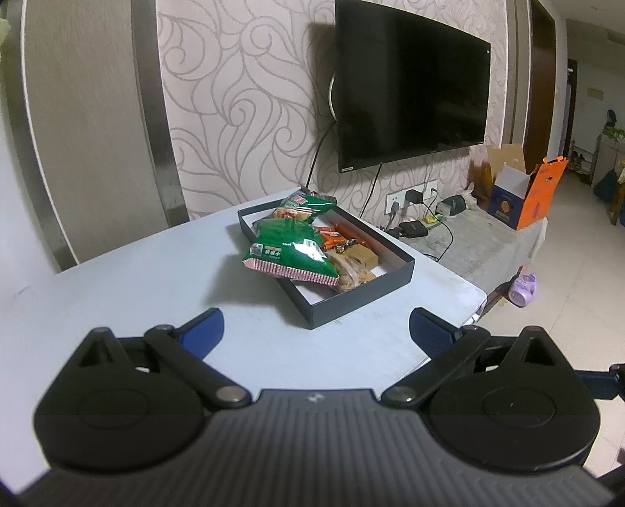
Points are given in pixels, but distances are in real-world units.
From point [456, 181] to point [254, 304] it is 132.1 cm.
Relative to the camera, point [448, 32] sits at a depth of 79.2 cm.
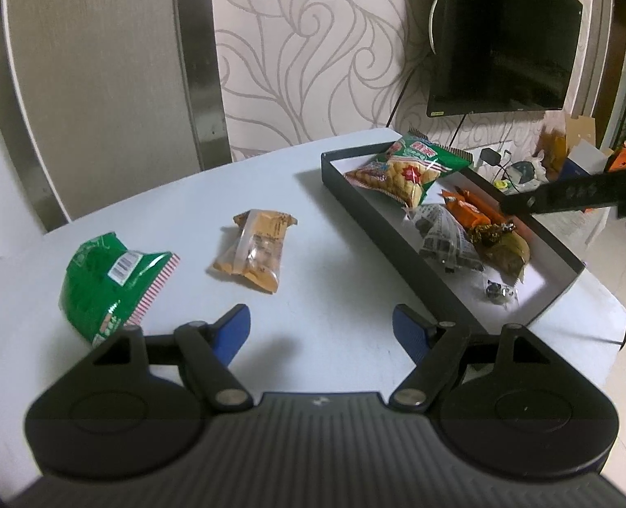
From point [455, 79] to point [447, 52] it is 7.6 cm.
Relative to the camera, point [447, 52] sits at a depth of 50.0 cm.
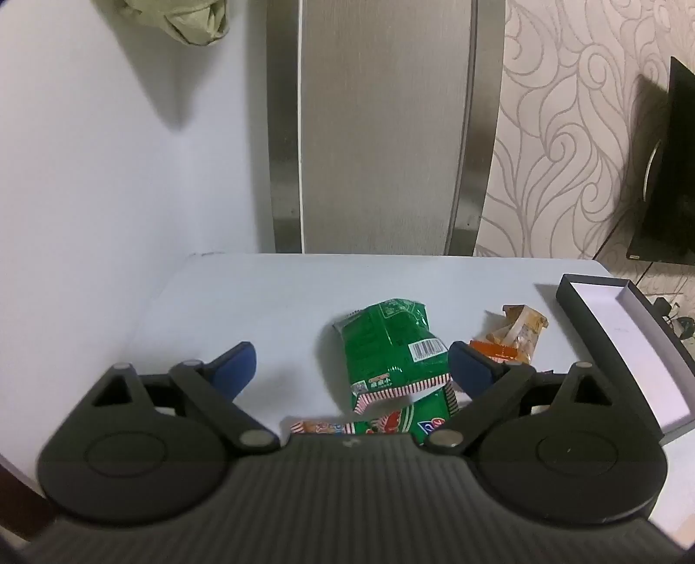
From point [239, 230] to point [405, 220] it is 33.3 cm.
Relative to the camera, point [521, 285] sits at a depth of 45.5 cm.
